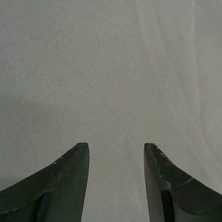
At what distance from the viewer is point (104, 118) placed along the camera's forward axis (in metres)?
0.244

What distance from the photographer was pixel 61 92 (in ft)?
0.748

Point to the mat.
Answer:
(79, 51)

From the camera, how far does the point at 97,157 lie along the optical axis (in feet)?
0.747

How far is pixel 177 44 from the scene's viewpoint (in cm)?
30.3

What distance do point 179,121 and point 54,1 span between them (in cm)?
15.9

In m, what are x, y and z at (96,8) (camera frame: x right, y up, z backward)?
(-0.013, 0.093, -0.257)

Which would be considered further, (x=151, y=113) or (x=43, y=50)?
(x=151, y=113)

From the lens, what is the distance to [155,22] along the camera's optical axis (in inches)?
11.62

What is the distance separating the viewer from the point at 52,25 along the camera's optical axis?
0.756 ft

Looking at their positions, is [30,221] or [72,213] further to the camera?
[72,213]

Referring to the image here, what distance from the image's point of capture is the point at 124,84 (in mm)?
264

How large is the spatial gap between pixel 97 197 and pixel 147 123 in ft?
0.279

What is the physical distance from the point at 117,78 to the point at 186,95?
0.079m

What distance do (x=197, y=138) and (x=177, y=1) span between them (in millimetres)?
155

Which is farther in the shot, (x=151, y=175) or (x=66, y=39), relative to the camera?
(x=66, y=39)

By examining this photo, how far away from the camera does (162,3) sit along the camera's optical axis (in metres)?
0.301

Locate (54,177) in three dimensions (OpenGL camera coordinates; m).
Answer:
(-0.019, -0.023, -0.096)
